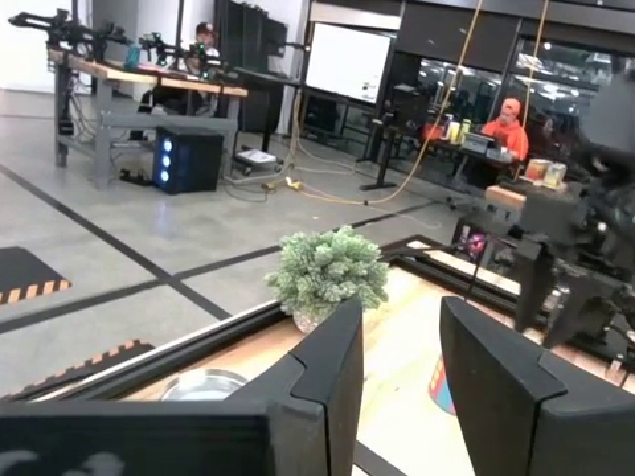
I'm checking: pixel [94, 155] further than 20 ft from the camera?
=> No
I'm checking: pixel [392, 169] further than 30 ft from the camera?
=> No
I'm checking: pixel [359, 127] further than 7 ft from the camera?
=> Yes
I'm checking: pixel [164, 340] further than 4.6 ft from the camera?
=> Yes
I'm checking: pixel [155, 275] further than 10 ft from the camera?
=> No
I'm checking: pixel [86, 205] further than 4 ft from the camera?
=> Yes
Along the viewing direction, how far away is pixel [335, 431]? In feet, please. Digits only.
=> 0.2
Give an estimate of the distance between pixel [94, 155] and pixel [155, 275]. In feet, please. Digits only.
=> 5.5
